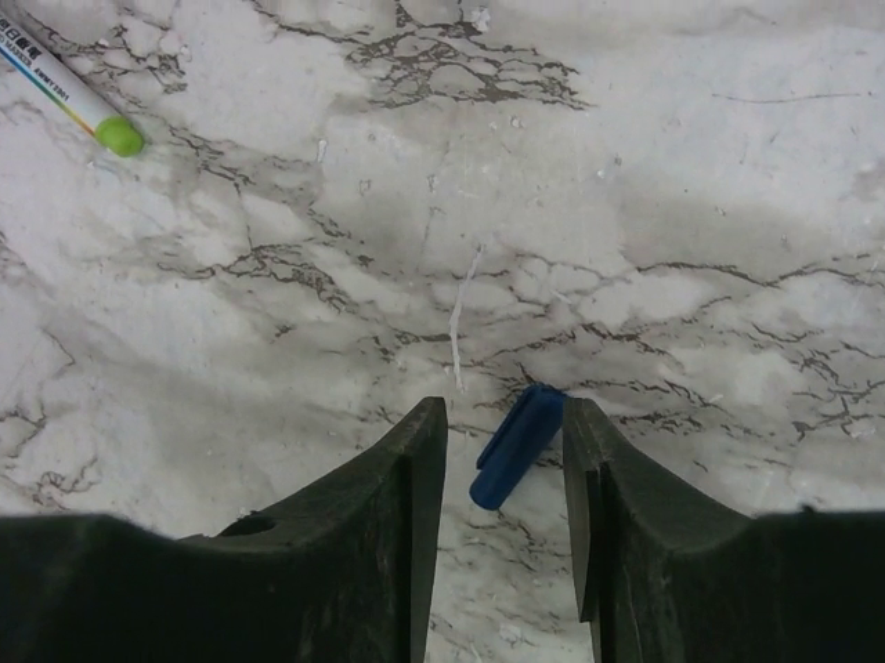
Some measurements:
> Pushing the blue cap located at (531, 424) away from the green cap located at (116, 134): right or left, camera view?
Right
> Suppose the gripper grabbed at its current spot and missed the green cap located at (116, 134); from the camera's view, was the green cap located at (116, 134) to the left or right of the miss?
Left
